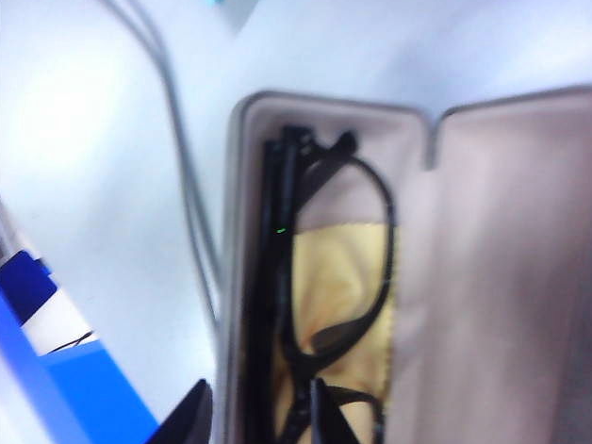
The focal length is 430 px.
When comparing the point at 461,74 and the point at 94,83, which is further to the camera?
the point at 94,83

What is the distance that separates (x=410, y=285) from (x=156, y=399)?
0.153 meters

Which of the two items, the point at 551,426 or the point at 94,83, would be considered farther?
the point at 94,83

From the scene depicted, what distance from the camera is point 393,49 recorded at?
0.480ft

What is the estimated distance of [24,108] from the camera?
252 mm

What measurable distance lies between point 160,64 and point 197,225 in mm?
76

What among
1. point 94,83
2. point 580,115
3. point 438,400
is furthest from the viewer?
point 94,83

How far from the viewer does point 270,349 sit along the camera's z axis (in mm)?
146

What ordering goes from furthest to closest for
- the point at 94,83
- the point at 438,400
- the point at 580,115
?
the point at 94,83, the point at 438,400, the point at 580,115

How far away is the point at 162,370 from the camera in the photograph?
0.221 metres

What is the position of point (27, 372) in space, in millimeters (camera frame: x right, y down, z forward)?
(-187, 105, 303)

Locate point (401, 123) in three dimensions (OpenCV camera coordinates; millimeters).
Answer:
(35, -33, 143)

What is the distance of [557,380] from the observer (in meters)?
0.133

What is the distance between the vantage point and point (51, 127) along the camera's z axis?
242 millimetres

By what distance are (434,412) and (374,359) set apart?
0.090 feet

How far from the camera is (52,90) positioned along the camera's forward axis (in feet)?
0.781

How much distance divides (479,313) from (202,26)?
158 mm

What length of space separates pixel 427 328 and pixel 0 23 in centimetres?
29.2

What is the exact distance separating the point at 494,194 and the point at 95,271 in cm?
20.3

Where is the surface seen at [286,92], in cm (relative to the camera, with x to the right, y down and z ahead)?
(-0.4, -5.1, 16.9)

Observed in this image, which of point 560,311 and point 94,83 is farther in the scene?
point 94,83

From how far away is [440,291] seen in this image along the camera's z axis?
145 mm

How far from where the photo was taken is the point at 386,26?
0.147 metres
